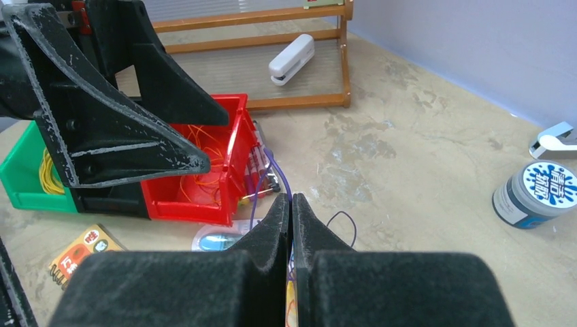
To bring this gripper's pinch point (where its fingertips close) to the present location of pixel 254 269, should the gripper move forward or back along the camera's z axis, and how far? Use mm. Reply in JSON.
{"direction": "back", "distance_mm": 108}

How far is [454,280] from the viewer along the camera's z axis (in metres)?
0.032

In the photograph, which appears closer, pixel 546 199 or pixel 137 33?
pixel 137 33

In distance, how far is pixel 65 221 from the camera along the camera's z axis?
0.464 meters

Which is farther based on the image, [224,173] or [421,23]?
[421,23]

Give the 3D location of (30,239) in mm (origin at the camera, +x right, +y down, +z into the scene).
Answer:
(-413, 111, 457)

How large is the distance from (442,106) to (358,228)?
25.6cm

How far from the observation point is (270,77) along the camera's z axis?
563mm

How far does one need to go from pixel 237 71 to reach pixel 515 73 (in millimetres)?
467

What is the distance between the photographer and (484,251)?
14.65 inches

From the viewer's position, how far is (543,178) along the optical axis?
338 mm

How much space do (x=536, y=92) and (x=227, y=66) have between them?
525 mm

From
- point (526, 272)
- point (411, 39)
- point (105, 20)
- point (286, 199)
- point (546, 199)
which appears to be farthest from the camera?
point (411, 39)

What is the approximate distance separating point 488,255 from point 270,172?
312 millimetres

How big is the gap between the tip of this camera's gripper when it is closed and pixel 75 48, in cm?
14.1

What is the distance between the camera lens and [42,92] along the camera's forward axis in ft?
0.495

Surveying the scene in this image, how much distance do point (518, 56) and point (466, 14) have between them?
94 mm

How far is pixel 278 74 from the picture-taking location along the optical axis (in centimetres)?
50.1

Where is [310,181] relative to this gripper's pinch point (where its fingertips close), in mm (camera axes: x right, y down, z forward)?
(27, 5, 299)

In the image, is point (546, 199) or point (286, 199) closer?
point (286, 199)

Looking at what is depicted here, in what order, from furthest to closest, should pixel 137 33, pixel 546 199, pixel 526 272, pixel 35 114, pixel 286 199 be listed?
pixel 526 272, pixel 546 199, pixel 137 33, pixel 35 114, pixel 286 199

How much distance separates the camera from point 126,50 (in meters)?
0.235

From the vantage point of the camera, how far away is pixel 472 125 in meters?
0.464

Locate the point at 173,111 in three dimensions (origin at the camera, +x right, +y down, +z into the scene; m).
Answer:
(-0.108, -0.051, 0.264)

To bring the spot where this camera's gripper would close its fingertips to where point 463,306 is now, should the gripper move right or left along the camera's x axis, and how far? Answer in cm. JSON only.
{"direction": "right", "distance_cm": 1.9}

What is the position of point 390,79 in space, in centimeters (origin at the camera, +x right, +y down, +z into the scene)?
(17.3, -16.0, 52.9)

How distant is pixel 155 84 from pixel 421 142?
380 millimetres
